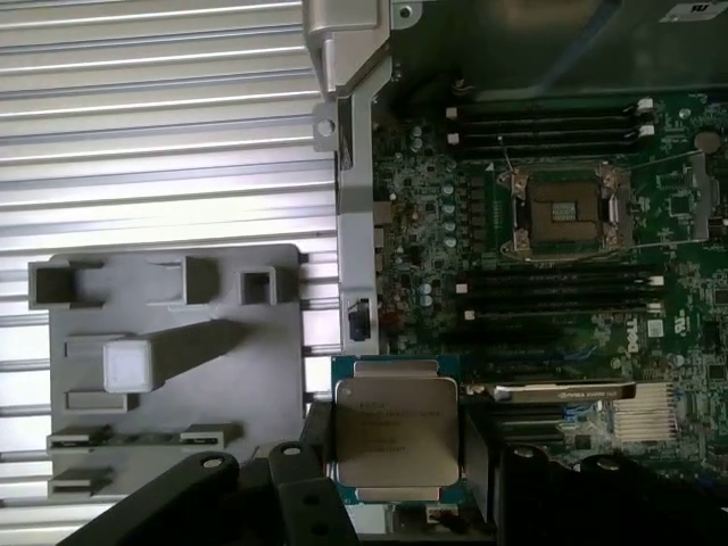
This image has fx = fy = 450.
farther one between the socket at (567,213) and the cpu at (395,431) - the socket
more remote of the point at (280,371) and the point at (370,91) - the point at (280,371)
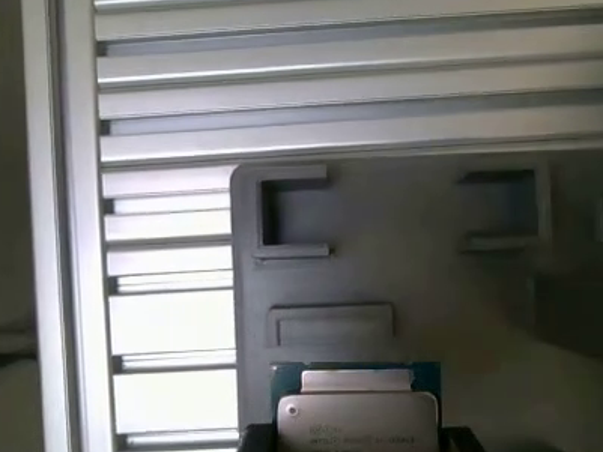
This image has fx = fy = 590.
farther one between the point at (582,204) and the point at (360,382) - the point at (582,204)
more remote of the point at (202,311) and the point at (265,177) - the point at (202,311)
